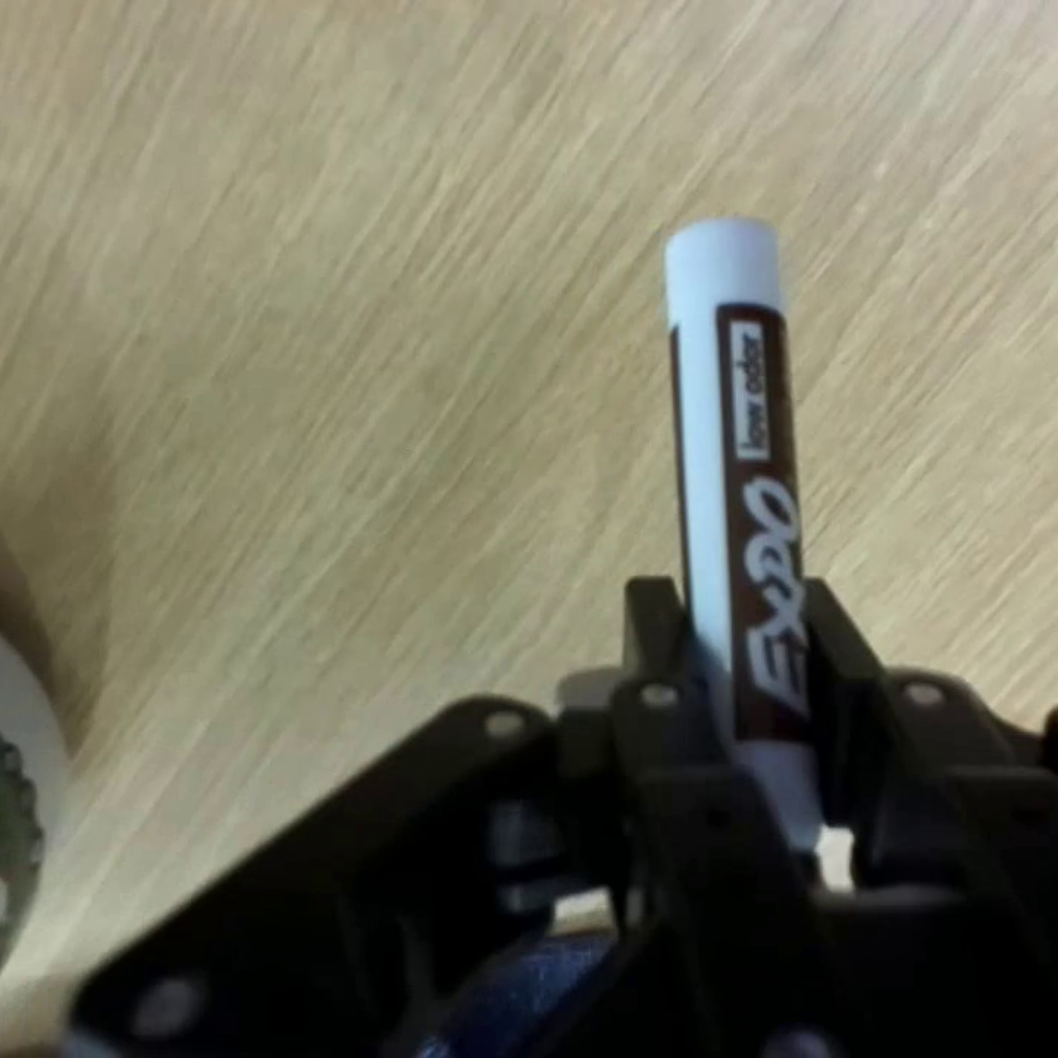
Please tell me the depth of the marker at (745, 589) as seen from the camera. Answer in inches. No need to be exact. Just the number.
6
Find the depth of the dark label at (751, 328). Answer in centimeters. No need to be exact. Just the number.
17
